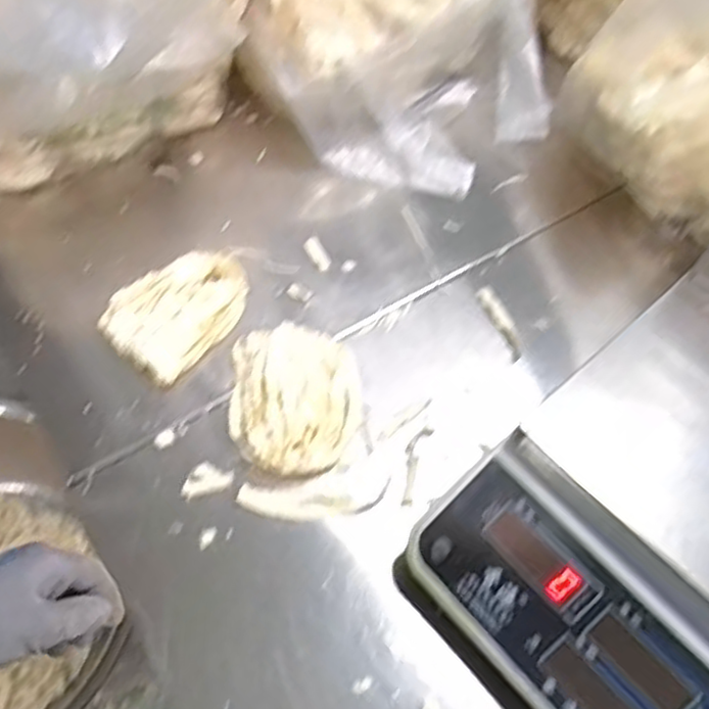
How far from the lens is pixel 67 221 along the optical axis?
0.792 m

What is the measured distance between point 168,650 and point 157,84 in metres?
0.487

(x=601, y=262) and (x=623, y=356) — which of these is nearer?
(x=623, y=356)

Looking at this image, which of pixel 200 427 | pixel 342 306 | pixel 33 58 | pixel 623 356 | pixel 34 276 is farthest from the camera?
pixel 34 276

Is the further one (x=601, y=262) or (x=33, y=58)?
(x=601, y=262)

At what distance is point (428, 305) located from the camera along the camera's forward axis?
2.262 ft

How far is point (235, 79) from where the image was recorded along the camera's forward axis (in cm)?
82.2

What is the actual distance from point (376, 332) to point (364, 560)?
21.4 centimetres

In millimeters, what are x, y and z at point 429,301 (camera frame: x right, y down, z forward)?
(72, -50, 692)

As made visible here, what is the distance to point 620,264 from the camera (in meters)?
0.826

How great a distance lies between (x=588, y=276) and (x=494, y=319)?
0.738ft

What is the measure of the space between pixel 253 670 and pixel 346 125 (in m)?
0.526

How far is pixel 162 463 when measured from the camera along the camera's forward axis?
23.22 inches

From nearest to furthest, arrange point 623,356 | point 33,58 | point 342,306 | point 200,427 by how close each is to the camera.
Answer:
1. point 33,58
2. point 623,356
3. point 200,427
4. point 342,306

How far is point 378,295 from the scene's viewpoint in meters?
0.693

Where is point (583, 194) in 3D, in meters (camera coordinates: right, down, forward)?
(0.258, -0.180, 0.812)

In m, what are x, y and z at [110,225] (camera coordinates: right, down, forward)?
(-0.280, -0.148, 0.830)

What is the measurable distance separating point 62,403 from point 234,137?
36.8cm

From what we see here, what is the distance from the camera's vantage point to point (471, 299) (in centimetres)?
69.4

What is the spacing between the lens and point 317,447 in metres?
0.587

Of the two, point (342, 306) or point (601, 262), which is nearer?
point (342, 306)

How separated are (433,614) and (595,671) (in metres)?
0.120

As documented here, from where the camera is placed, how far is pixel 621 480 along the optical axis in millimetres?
476
